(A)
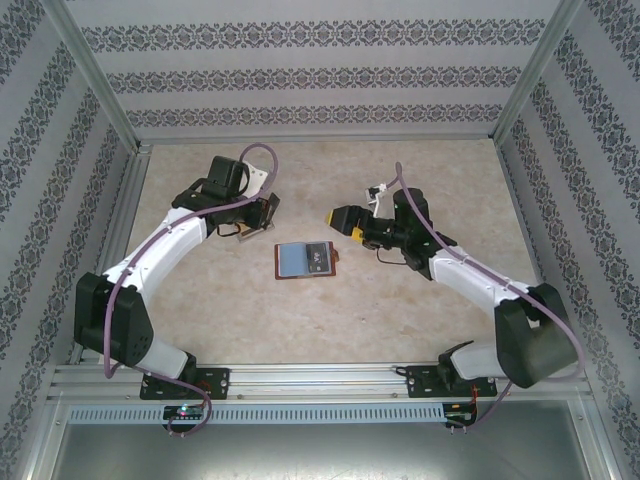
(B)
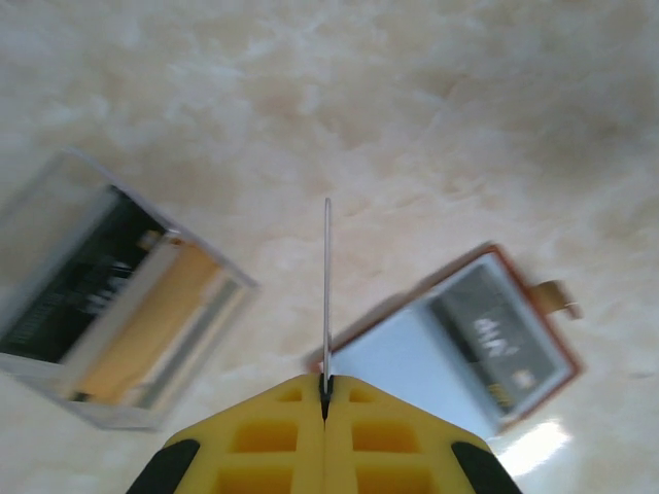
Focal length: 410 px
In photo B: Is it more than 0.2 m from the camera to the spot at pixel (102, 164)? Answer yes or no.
Yes
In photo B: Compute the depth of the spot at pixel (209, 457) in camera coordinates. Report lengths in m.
0.060
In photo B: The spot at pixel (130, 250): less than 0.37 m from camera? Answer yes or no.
Yes
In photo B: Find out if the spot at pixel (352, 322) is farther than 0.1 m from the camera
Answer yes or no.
Yes
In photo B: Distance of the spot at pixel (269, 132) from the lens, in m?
0.286
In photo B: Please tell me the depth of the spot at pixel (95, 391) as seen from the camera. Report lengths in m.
0.194
